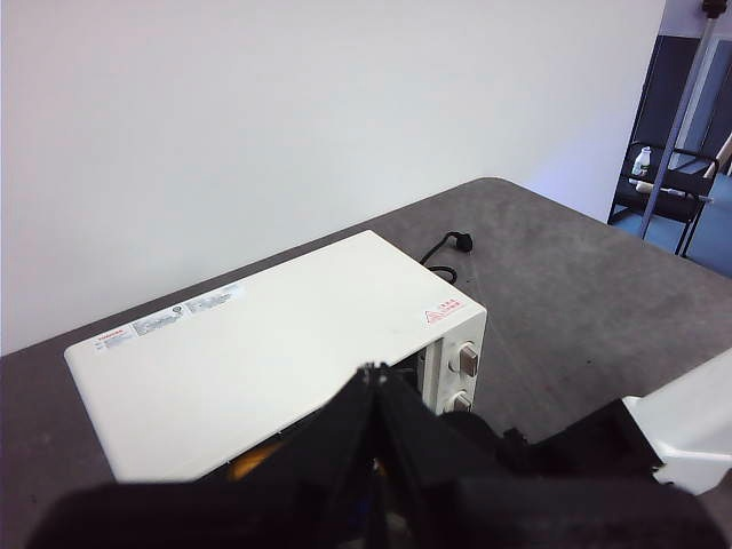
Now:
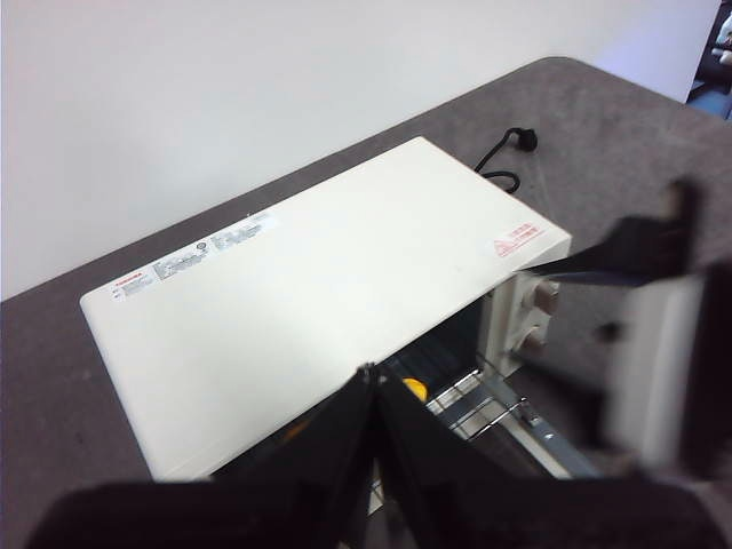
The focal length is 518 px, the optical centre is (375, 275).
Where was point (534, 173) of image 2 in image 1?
[470, 270]
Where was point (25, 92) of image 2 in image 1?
[27, 178]
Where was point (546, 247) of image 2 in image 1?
[466, 317]
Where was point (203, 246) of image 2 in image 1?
[178, 309]
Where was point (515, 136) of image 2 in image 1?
[453, 239]
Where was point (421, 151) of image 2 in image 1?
[370, 241]
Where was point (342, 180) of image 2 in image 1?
[302, 261]
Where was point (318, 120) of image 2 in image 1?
[284, 218]
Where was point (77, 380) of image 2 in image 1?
[36, 442]
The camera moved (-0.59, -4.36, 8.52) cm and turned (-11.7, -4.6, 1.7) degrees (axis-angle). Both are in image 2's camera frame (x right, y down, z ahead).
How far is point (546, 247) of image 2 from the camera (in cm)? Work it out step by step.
Match in image 1: (466, 317)
Lens distortion: small
With the camera's turn undone = (466, 317) rotated by (11.7, 4.6, -1.7) degrees = (510, 207)
Parallax in y = 207 - 247 = -40 px
Pixels from centre = 207 - 275 = -68 px
Depth = (focal length · move down - pixels from centre · move ahead) / parallax = (518 · (-4.36) - (-68) · 8.52) / (-40) = (-2258.48 - (-579.36)) / (-40) = -1679.12 / (-40) = 42.0 cm
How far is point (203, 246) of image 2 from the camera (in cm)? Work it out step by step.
Match in image 1: (178, 309)
Lens distortion: small
With the camera's turn undone = (178, 309) rotated by (11.7, 4.6, -1.7) degrees = (223, 208)
Parallax in y = 208 - 246 = -38 px
Pixels from centre = 208 - 275 = -67 px
Depth = (focal length · move down - pixels from centre · move ahead) / parallax = (518 · (-4.36) - (-67) · 8.52) / (-38) = (-2258.48 - (-570.84)) / (-38) = -1687.64 / (-38) = 44.4 cm
